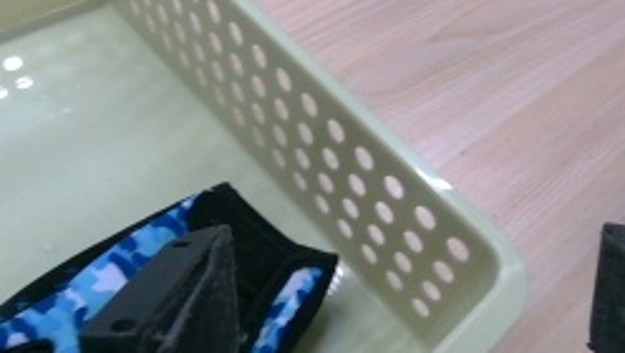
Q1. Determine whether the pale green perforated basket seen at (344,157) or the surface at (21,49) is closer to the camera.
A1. The pale green perforated basket seen at (344,157)

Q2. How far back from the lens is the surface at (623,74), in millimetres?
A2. Roughly 321 millimetres

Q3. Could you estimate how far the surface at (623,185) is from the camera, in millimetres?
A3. Roughly 273 millimetres

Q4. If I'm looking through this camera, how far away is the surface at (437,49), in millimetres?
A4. Roughly 325 millimetres

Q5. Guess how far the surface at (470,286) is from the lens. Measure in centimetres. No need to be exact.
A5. Roughly 17 centimetres

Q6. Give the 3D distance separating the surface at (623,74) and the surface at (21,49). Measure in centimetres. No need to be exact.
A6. Roughly 34 centimetres

